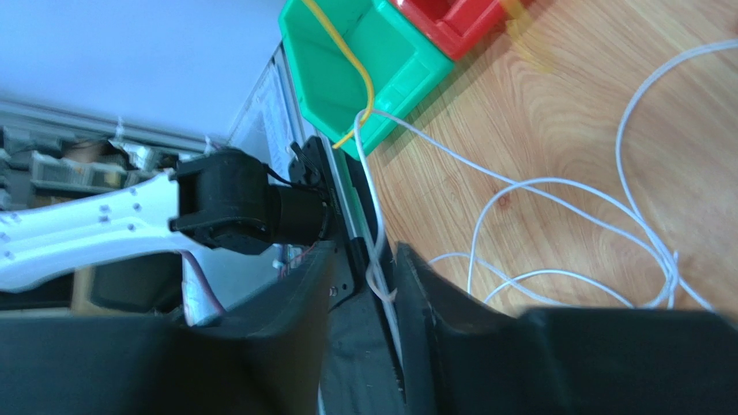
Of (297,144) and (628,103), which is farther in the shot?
(297,144)

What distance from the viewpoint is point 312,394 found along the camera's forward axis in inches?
3.37

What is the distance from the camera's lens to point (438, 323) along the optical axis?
0.209ft

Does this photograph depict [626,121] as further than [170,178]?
No

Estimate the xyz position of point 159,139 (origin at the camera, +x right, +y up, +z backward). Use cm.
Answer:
(-36.5, 11.8, -65.7)

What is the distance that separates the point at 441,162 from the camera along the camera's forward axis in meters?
0.304

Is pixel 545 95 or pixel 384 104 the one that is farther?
pixel 384 104

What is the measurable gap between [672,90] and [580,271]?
0.347 feet

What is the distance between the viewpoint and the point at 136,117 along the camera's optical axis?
0.620 meters

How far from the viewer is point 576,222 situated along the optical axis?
0.719 feet

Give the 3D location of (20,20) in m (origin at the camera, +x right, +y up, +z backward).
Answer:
(-0.424, 0.229, -0.456)

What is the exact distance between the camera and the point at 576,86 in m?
0.227

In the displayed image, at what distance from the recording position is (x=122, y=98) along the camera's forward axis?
1.908 ft

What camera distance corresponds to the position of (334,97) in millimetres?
360

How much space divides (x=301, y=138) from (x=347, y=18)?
0.516 feet

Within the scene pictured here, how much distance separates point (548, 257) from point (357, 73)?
280mm

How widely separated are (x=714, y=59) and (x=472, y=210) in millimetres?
151

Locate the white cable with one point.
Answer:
[380, 225]
